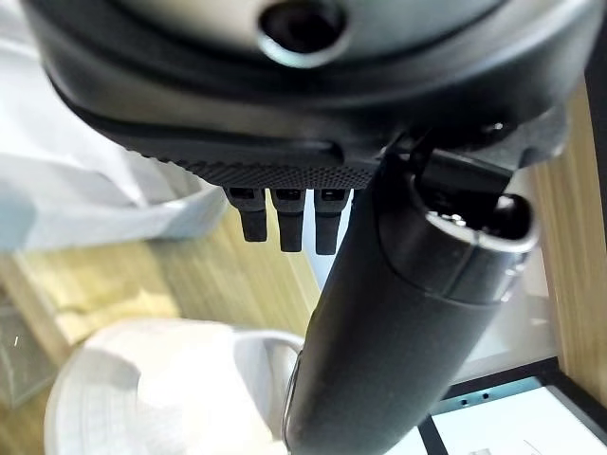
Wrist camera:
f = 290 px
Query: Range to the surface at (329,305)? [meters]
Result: about 0.069m
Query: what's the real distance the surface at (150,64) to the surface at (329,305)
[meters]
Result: about 0.056m
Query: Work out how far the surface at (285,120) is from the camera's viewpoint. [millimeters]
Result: about 47mm
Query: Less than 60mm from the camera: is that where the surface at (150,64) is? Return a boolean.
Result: true
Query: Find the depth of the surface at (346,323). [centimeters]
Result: about 6.3cm
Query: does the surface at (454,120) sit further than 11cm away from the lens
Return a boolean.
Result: false
